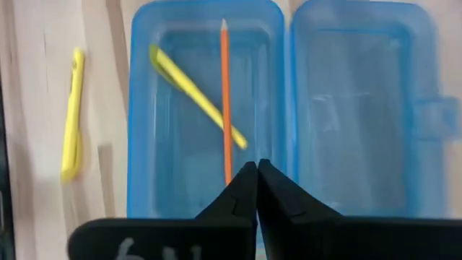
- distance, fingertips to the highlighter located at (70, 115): 229 millimeters
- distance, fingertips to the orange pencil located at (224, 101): 141 millimeters
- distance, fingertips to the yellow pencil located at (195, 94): 145 millimeters
